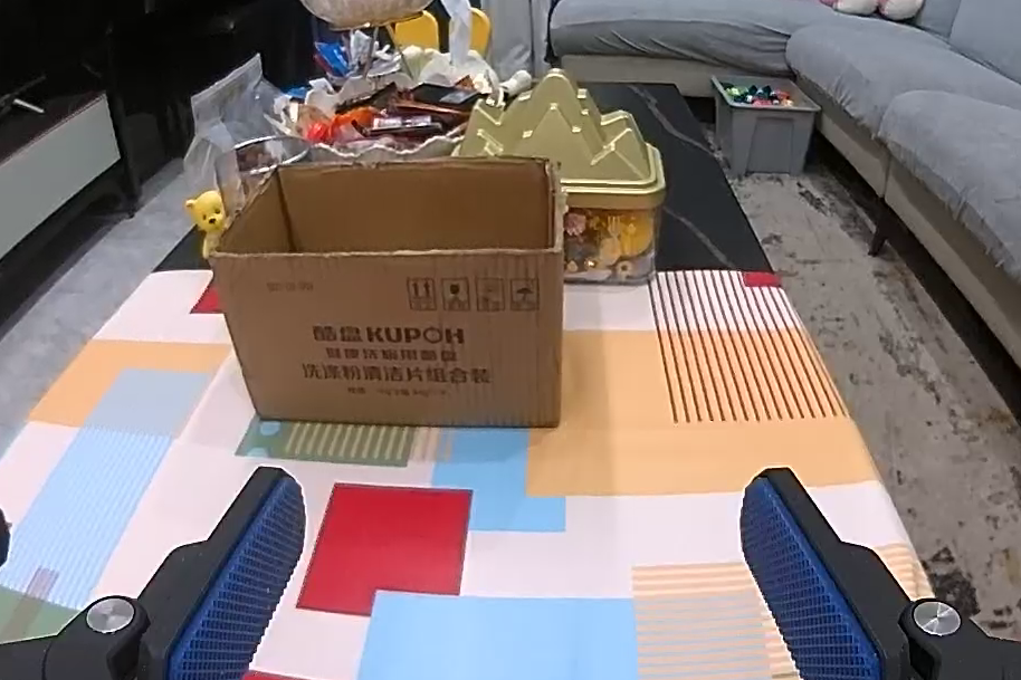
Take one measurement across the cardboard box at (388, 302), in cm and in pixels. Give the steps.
Physical size ≈ 20.7 cm
Edges: (388, 163), (388, 422)
Apparent size = 422 - 163 = 259 px
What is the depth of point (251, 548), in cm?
9.8
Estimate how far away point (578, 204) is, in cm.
62.0
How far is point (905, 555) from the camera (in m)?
0.374
